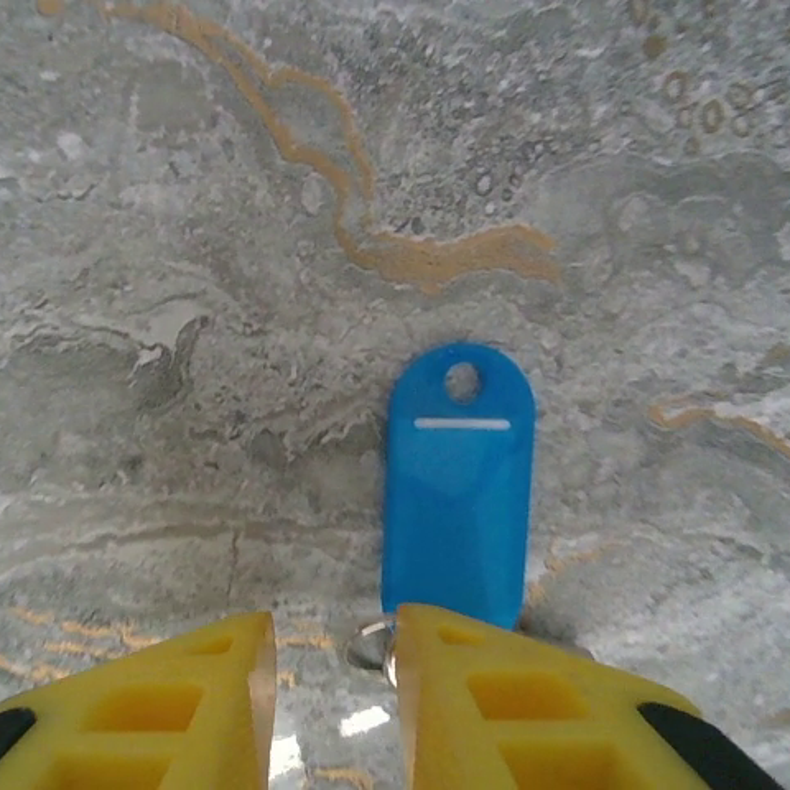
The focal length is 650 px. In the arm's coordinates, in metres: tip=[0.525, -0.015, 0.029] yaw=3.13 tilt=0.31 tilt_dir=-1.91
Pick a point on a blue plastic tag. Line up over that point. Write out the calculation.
Blue plastic tag: at (456, 456)
Going straight down, the gripper lands at: (330, 609)
Gap right in the image ≈ 0.019 m
Gap up in the image ≈ 0.024 m
Image right, in the arm's axes = (cos(yaw), sin(yaw)) = (cos(3.13), sin(3.13)) = (-1.000, 0.012)
Image up, in the arm's axes = (-sin(yaw), cos(yaw)) = (-0.012, -1.000)
Move = gap right * image right + gap up * image up = 0.019 * (-1.000, 0.012) + 0.024 * (-0.012, -1.000) = (-0.019, -0.024) m
Goal = tip + move = (0.525, -0.015) + (-0.019, -0.024) = (0.506, -0.039) m
Length of the move = sqrt((-0.019)^2 + (-0.024)^2) = 0.031 m
Already lined up (within 0.02 m)? 0.031 >= 0.02, so no
